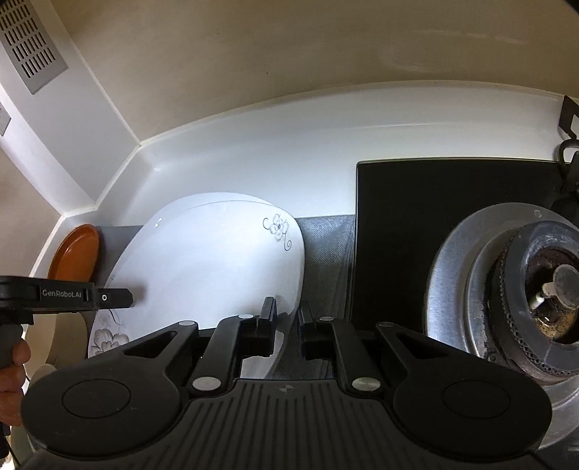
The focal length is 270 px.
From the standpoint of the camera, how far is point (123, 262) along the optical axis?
0.840 feet

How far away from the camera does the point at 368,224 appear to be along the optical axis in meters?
0.225

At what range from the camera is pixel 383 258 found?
0.662ft

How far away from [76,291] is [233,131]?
291 millimetres

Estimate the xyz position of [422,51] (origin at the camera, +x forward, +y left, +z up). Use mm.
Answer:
(223, -154, 218)

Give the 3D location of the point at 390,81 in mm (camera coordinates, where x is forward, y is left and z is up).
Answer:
(266, -123, 194)

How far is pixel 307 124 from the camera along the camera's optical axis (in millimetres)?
326

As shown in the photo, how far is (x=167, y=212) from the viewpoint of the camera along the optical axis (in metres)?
0.275

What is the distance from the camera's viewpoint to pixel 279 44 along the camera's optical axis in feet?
0.833

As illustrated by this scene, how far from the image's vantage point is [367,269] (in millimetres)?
201

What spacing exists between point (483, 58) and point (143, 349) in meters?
0.396

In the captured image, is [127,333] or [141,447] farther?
[127,333]

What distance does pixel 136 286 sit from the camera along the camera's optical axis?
0.241 m

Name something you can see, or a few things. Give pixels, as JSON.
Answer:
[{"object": "steel-ringed gas burner", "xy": [550, 286]}, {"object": "black glass hob", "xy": [416, 217]}]

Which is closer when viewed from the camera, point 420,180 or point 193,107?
point 420,180

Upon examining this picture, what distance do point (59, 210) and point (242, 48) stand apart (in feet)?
1.389

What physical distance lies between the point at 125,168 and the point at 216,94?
0.654 ft

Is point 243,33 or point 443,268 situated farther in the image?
point 243,33
